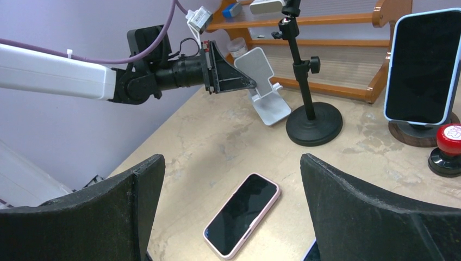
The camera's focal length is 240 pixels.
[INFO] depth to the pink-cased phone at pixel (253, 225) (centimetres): 39.0
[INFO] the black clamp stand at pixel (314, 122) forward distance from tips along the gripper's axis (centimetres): 22.7
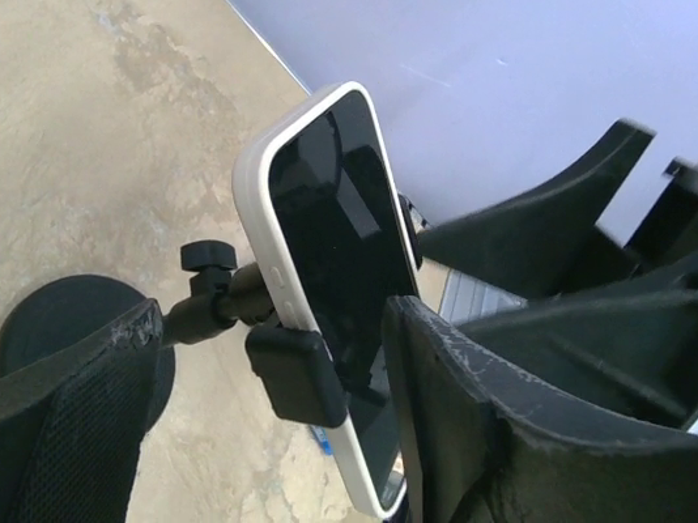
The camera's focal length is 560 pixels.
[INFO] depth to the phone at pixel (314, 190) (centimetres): 16.9
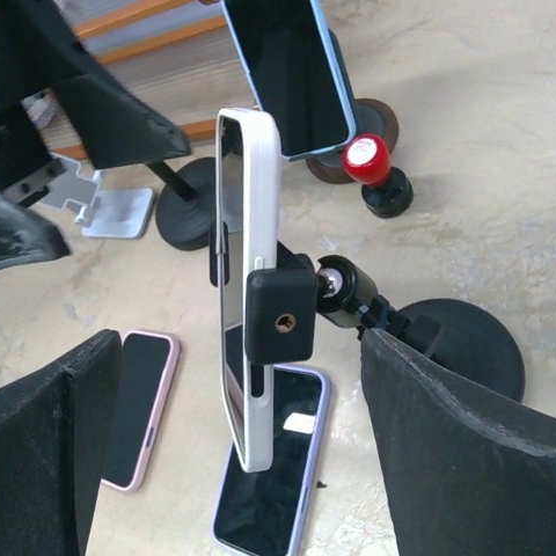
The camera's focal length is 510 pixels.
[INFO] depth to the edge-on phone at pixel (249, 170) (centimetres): 17.8
